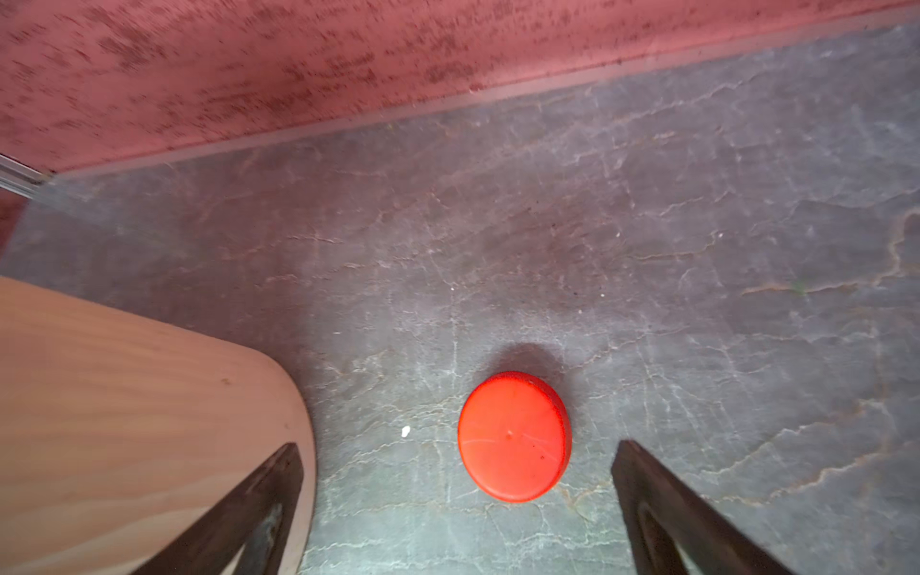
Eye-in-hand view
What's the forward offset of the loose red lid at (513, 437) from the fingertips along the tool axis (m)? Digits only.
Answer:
0.068
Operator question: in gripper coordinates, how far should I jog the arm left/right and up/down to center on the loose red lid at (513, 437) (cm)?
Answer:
right 3.4, then down 7.2
